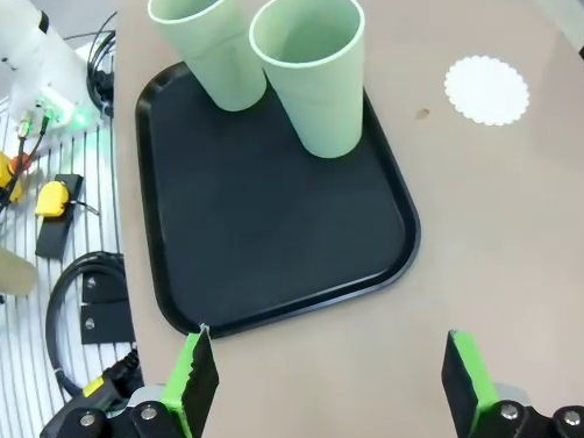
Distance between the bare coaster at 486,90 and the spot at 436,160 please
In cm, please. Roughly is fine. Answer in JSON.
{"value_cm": 11}
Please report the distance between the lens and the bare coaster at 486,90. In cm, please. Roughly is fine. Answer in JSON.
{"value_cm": 42}
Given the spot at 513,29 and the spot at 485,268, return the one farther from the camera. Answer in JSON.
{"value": "spot at 513,29"}
